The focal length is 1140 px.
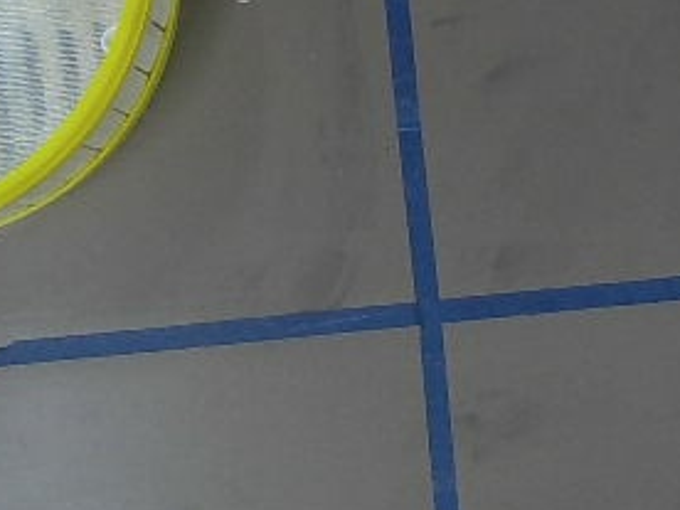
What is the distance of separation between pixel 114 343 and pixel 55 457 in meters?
0.054

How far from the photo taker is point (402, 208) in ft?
1.553

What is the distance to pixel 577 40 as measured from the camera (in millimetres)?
471

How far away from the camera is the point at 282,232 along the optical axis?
1.553 ft

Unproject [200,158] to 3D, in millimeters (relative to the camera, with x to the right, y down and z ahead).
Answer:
(-58, -40, 472)

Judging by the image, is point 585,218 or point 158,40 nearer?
point 158,40

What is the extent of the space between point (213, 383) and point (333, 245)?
7.7cm

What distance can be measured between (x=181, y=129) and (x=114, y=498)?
157mm

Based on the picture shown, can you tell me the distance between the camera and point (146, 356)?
47.5 cm

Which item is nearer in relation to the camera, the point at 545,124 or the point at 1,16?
the point at 1,16

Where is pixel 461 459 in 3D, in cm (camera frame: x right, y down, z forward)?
(5.1, 8.6, 47.8)

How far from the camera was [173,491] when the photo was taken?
478mm

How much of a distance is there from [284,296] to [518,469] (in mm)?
122

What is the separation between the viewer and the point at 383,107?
1.546 feet

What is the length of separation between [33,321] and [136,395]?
0.053m

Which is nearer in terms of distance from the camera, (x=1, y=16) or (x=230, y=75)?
(x=1, y=16)

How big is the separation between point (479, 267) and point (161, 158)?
13.9 cm

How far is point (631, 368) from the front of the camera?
47.6cm

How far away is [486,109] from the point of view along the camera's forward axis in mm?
472

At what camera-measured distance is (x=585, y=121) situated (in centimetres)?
47.2

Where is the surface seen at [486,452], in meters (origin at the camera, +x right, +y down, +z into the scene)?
(0.061, 0.082, 0.478)
